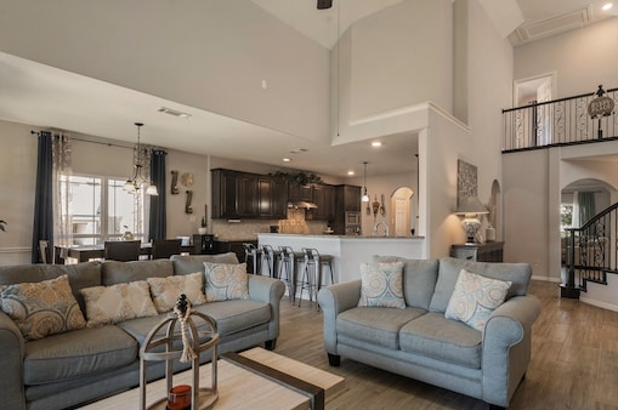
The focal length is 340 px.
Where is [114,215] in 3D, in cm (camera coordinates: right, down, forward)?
(-359, 21, 648)

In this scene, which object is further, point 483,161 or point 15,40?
point 483,161

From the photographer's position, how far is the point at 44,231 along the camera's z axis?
5.49 meters

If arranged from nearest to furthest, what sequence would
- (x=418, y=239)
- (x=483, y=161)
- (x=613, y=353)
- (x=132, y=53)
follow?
(x=613, y=353) → (x=132, y=53) → (x=418, y=239) → (x=483, y=161)

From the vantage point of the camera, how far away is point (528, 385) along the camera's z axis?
259 centimetres

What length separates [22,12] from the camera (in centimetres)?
335

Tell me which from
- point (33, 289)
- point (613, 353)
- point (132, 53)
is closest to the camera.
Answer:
point (33, 289)

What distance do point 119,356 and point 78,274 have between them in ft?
3.17

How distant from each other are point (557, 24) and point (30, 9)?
31.4 ft

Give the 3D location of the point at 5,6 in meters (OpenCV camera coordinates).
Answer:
(-2.71, -1.77, 3.27)

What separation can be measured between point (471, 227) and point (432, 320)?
3325 millimetres

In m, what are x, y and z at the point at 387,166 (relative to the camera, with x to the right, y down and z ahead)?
(2.07, -0.97, 8.60)

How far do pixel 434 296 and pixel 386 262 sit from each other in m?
0.55

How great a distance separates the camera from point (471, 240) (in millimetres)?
5588

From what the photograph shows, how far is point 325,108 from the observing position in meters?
6.38

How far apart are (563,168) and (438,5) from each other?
437cm

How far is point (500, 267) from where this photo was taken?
108 inches

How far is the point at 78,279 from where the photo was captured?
9.60 feet

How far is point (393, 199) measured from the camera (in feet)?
36.9

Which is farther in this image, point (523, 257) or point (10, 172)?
point (523, 257)

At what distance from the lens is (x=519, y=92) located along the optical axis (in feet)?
29.3

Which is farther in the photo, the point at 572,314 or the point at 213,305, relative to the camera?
the point at 572,314

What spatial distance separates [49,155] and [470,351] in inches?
257
